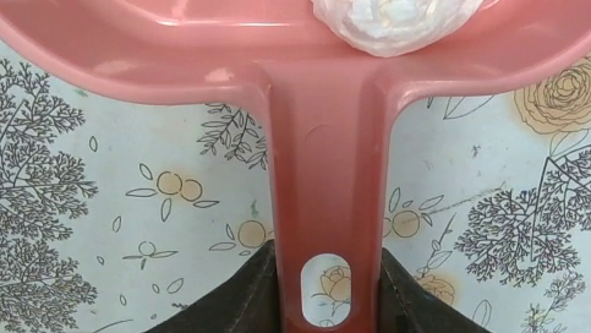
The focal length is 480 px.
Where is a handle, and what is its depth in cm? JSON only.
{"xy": [330, 113], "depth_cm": 10.4}
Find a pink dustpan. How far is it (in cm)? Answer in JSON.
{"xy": [142, 0], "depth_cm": 11.2}
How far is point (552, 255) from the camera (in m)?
0.206
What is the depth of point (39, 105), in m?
0.156
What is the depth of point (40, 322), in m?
0.202
